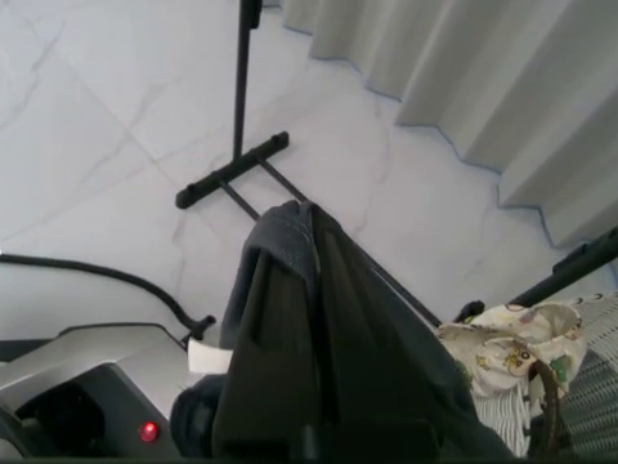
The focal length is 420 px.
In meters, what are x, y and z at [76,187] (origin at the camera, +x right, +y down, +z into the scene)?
(-0.633, -0.121, 1.070)

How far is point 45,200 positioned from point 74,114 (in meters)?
0.326

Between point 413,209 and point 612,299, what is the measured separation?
0.644 m

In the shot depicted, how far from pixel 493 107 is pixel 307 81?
60.7cm

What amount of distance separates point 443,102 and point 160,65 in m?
0.946

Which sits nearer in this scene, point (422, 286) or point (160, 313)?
point (160, 313)

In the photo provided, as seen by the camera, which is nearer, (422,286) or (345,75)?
(422,286)

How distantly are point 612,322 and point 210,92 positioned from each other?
1.205 m

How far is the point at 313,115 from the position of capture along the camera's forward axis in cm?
138.9

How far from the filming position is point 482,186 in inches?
53.50

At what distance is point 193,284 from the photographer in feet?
3.275

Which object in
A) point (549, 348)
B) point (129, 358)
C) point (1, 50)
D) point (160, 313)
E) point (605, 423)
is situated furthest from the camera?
point (1, 50)

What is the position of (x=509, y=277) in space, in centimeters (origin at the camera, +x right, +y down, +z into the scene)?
(54.9, 12.7, 120.8)

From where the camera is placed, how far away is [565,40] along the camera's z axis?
3.377ft

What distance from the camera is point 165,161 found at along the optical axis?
1.173 metres

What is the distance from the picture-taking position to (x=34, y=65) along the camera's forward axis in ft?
4.189

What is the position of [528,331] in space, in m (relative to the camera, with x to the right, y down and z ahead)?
(0.264, 0.121, 0.531)

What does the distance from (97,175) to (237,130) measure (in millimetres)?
419

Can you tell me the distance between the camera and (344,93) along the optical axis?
1466mm

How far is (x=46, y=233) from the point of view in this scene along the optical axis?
98.6 centimetres

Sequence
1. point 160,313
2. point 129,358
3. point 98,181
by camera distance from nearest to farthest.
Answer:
point 129,358
point 160,313
point 98,181

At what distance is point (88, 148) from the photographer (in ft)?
3.751

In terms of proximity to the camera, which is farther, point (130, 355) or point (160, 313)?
point (160, 313)
